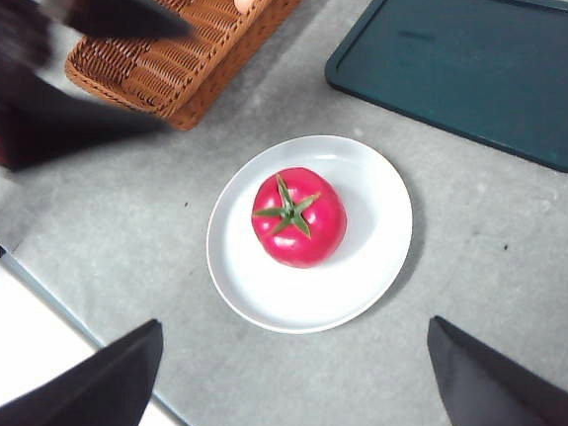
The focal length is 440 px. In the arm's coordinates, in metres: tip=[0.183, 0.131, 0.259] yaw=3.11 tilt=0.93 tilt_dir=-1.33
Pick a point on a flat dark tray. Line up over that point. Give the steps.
Flat dark tray: at (476, 69)
Where the gripper would land: (404, 420)
Gap right in the image ≈ 0.100 m
Gap up in the image ≈ 0.296 m
Image right, in the arm's axes = (cos(yaw), sin(yaw)) = (cos(3.11), sin(3.11)) = (-1.000, 0.032)
Image up, in the arm's axes = (-sin(yaw), cos(yaw)) = (-0.032, -1.000)
Move = gap right × image right + gap up × image up = 0.100 × (-1.000, 0.032) + 0.296 × (-0.032, -1.000) = (-0.109, -0.293) m
New position = tip + move = (0.183, 0.131) + (-0.109, -0.293) = (0.074, -0.162) m
Distance to move = √((-0.109)² + (-0.293)²) = 0.313 m
Already lined up (within 0.02 m)? 0.313 ≥ 0.02, so no
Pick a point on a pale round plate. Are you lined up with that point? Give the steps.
Pale round plate: at (376, 237)
Where the gripper would land: (404, 420)
Gap right in the image ≈ -0.005 m
Gap up in the image ≈ 0.141 m
Image right, in the arm's axes = (cos(yaw), sin(yaw)) = (cos(3.11), sin(3.11)) = (-1.000, 0.032)
Image up, in the arm's axes = (-sin(yaw), cos(yaw)) = (-0.032, -1.000)
Move = gap right × image right + gap up × image up = -0.005 × (-1.000, 0.032) + 0.141 × (-0.032, -1.000) = (0.000, -0.141) m
New position = tip + move = (0.183, 0.131) + (0.000, -0.141) = (0.183, -0.010) m
Distance to move = √(0.000² + (-0.141)²) = 0.141 m
Lined up (within 0.02 m)? 0.141 ≥ 0.02, so no
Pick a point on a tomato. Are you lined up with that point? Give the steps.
Tomato: at (297, 218)
Where the gripper would land: (404, 420)
Gap right in the image ≈ -0.055 m
Gap up in the image ≈ 0.133 m
Image right, in the arm's axes = (cos(yaw), sin(yaw)) = (cos(3.11), sin(3.11)) = (-1.000, 0.032)
Image up, in the arm's axes = (-sin(yaw), cos(yaw)) = (-0.032, -1.000)
Move = gap right × image right + gap up × image up = -0.055 × (-1.000, 0.032) + 0.133 × (-0.032, -1.000) = (0.051, -0.135) m
New position = tip + move = (0.183, 0.131) + (0.051, -0.135) = (0.234, -0.004) m
Distance to move = √(0.051² + (-0.135)²) = 0.144 m
Lined up (within 0.02 m)? 0.144 ≥ 0.02, so no
